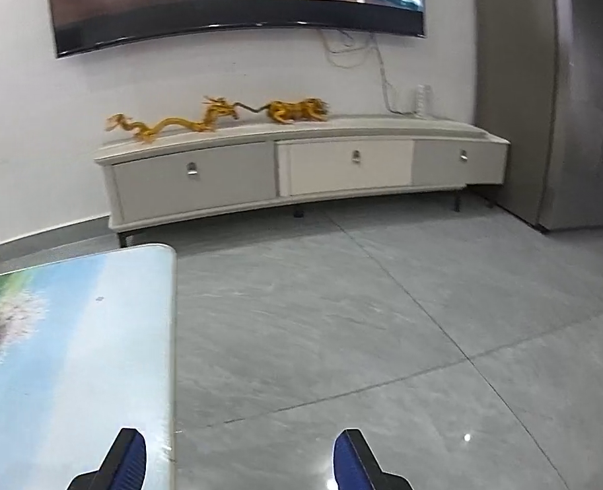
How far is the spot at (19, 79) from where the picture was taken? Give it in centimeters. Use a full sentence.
The distance between the lens and the spot at (19, 79) is 125 centimeters.
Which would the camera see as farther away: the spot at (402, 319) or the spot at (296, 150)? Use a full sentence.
Comparing the spot at (296, 150) and the spot at (402, 319), the more distant object is the spot at (296, 150).
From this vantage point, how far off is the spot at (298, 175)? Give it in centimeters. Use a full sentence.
Measured from the camera, the spot at (298, 175) is 154 centimeters away.
